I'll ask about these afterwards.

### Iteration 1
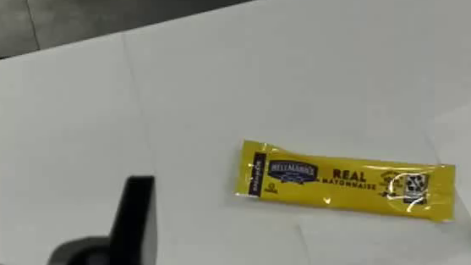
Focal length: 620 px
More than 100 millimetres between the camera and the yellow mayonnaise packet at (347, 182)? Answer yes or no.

yes

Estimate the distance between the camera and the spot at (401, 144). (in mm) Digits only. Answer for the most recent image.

319

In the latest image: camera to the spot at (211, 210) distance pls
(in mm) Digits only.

329


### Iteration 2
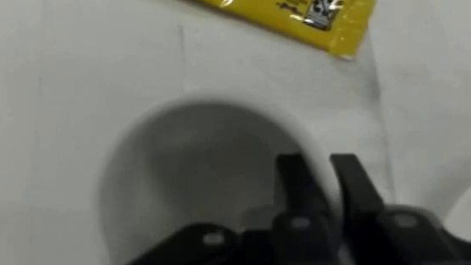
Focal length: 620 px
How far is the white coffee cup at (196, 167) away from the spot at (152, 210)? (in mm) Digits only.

20

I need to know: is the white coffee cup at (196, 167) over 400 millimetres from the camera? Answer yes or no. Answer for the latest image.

no

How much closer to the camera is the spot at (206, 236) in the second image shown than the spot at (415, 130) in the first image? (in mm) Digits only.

198

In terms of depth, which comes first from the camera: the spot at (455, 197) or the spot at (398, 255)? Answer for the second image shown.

spot at (398, 255)

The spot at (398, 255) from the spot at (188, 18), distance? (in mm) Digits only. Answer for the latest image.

183

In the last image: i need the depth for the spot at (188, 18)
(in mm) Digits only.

277

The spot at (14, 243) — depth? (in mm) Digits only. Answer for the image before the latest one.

338

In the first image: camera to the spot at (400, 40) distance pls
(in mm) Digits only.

313

